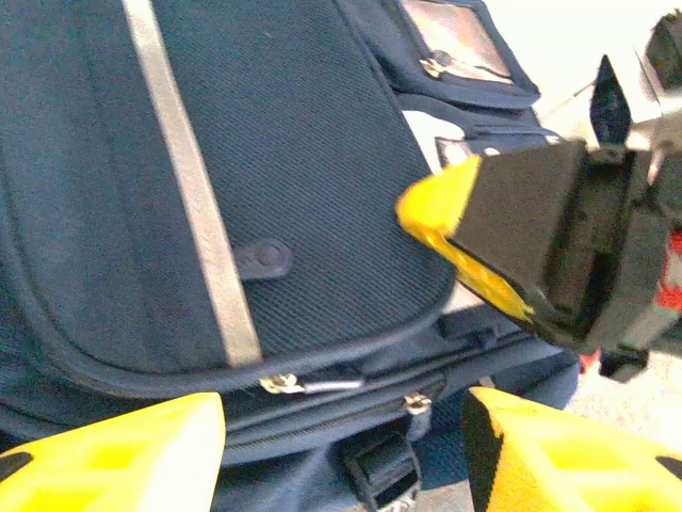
I need to know which of point (48, 179) and point (215, 178) is farther from the camera. Tell me briefly.
Point (215, 178), by depth.
Could you tell me how far apart point (48, 179) and point (610, 286) really are? Tell me briefly.
About 16.6 cm.
What's the depth of point (610, 286) in this frame? Answer in a sentence.
I'd estimate 11.1 cm.
Point (322, 453) is how far from the camera? Answer in a sentence.
That's 18.0 cm.
For this photo, is point (37, 59) or point (318, 442) closer to the camera? Answer in a sentence.
Point (37, 59) is the nearer one.
